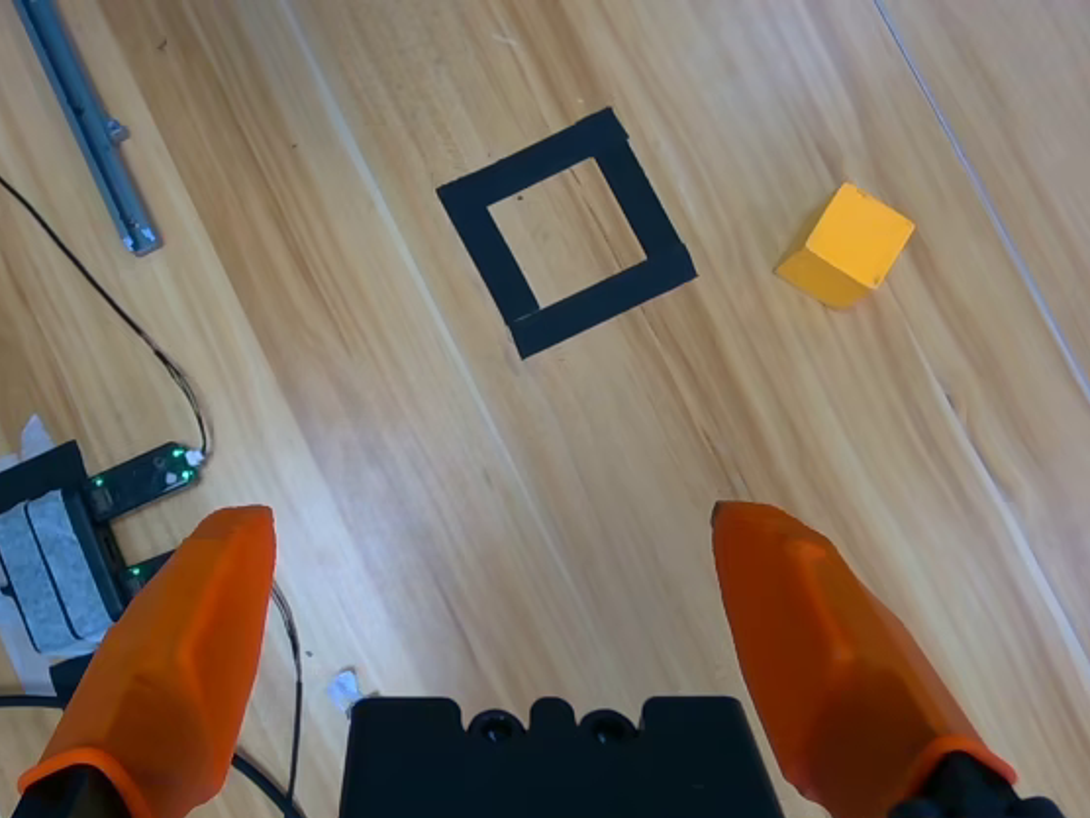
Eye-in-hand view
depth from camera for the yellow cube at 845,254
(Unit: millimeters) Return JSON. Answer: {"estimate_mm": 360}
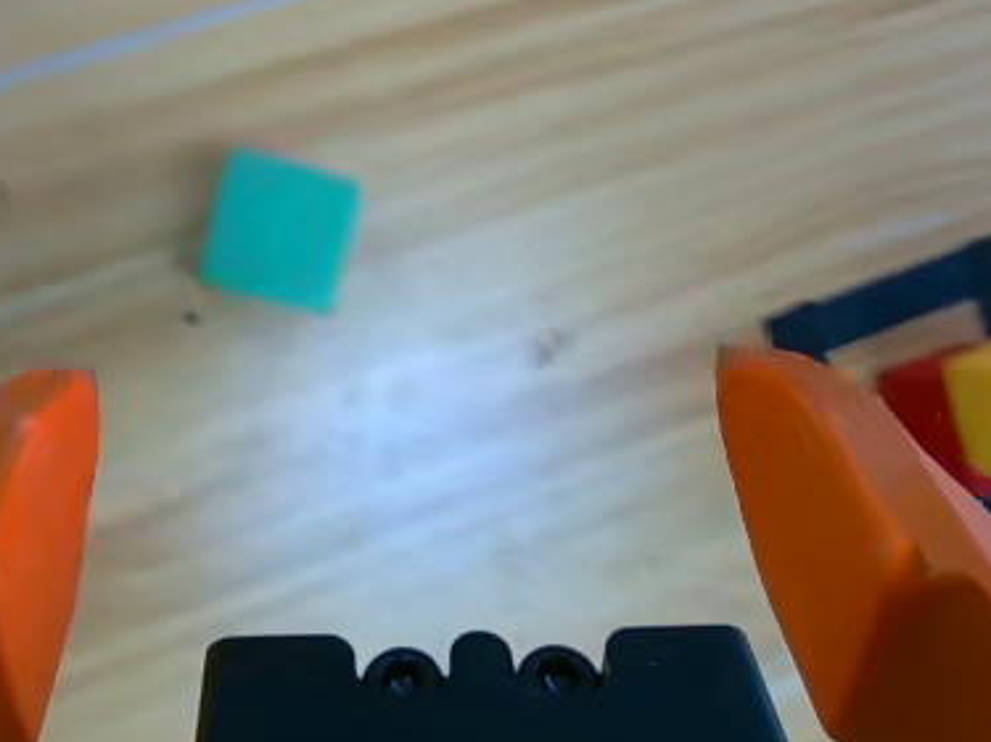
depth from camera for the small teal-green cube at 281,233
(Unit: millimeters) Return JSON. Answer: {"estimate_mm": 300}
